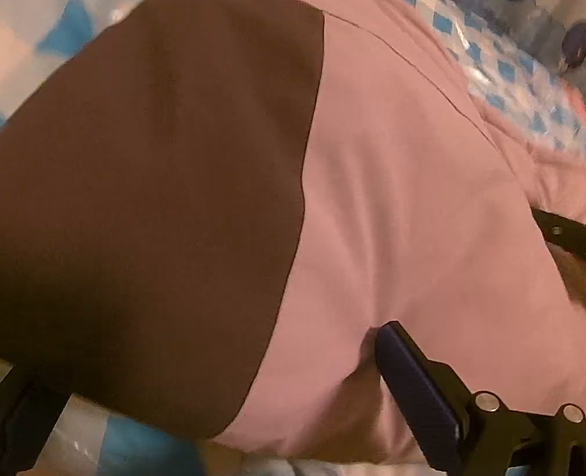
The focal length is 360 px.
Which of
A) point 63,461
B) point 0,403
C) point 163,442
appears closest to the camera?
point 0,403

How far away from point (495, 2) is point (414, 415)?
4.388 feet

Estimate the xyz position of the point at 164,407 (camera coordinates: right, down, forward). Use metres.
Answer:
(-0.031, 0.043, 0.079)

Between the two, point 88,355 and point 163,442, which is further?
point 163,442

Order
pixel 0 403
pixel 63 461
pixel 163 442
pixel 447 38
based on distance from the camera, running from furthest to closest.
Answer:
pixel 447 38 > pixel 163 442 > pixel 63 461 > pixel 0 403

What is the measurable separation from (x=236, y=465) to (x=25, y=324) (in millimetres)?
116

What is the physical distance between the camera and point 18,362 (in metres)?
0.06

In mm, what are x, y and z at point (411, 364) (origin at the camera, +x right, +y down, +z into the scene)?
(35, 36, 96)

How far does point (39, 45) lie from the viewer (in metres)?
0.14

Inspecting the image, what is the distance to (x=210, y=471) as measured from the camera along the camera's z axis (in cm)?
13.1

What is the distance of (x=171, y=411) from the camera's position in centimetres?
7.9

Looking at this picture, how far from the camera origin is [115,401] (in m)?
0.07

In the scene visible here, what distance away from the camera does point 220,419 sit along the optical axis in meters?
0.09

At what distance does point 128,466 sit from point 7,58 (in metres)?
0.20

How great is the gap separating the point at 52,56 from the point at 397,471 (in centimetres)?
29.9

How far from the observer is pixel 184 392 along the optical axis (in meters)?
0.08

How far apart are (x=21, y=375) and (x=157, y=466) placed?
0.09 metres

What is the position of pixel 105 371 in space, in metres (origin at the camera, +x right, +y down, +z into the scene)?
(-0.043, 0.032, 0.073)

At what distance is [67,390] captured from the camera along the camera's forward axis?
0.07 metres

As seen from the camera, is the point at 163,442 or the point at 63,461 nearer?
the point at 63,461

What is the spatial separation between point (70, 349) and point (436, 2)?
98.4 centimetres

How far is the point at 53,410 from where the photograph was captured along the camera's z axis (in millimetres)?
71
